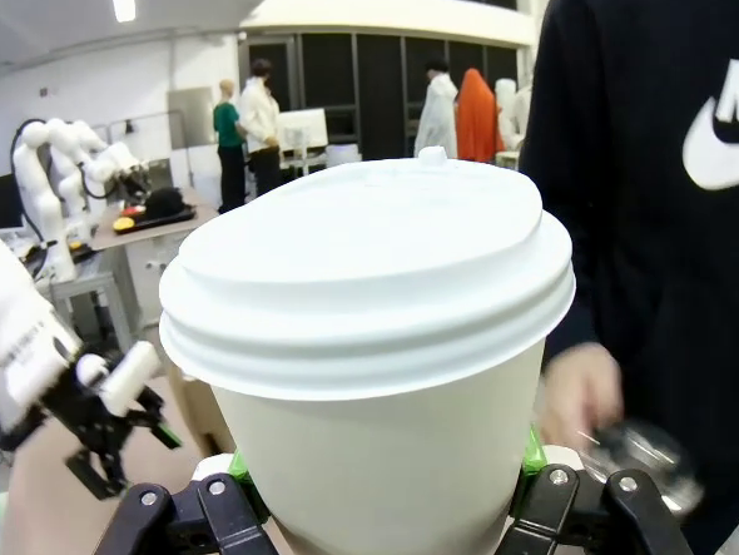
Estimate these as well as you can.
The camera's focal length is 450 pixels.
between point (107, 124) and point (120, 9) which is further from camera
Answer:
Point (107, 124)
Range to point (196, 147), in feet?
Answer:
19.1 feet
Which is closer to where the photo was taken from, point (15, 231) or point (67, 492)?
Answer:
Point (67, 492)
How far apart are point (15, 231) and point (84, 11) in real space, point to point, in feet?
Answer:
9.0 feet
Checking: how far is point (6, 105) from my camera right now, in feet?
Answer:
13.9 feet
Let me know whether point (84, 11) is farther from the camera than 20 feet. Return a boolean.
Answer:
False
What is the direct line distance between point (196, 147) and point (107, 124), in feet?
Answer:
4.3 feet
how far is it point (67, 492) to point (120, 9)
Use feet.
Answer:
15.7 feet
